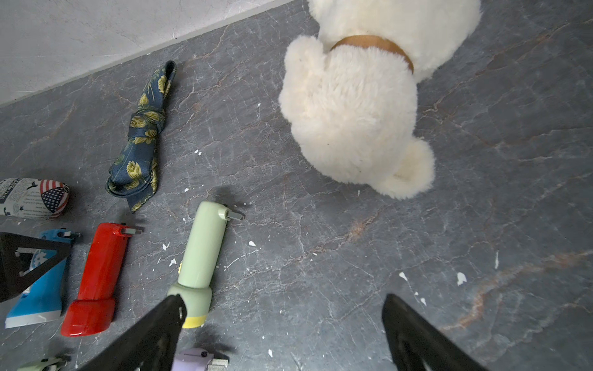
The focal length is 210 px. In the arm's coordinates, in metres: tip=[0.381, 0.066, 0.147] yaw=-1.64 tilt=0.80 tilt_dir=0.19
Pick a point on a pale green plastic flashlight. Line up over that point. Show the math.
Pale green plastic flashlight: at (205, 250)
Spot straight below the gripper: (318, 277)
Offset right in the picture ≈ -0.118 m
Offset up in the picture ≈ 0.024 m
Picture right, in the arm's axes = (cos(yaw), sin(yaw)) = (cos(-1.64), sin(-1.64)) = (-0.069, -0.998)
Picture up, in the arm's axes = (-sin(yaw), cos(yaw)) = (0.998, -0.069)
Move = offset right × picture right + offset up × picture up = -0.118 × (-0.069, -0.998) + 0.024 × (0.998, -0.069) = (0.032, 0.116) m
New position = tip + move = (0.381, 0.066) + (0.032, 0.116) = (0.413, 0.182) m
Distance to move = √(0.032² + 0.116²) = 0.120 m
Lined up already (within 0.02 m)? 0.120 ≥ 0.02, so no
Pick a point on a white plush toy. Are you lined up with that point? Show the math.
White plush toy: at (353, 112)
Spot straight below the gripper: (318, 277)
Offset right in the picture ≈ 0.040 m
Offset up in the picture ≈ 0.113 m
Picture right, in the arm's axes = (cos(yaw), sin(yaw)) = (cos(-1.64), sin(-1.64)) = (-0.069, -0.998)
Picture up, in the arm's axes = (-sin(yaw), cos(yaw)) = (0.998, -0.069)
Move = offset right × picture right + offset up × picture up = 0.040 × (-0.069, -0.998) + 0.113 × (0.998, -0.069) = (0.110, -0.048) m
New position = tip + move = (0.381, 0.066) + (0.110, -0.048) = (0.491, 0.018) m
Distance to move = √(0.110² + (-0.048)²) = 0.120 m
Lined up (within 0.02 m)? 0.120 ≥ 0.02, so no
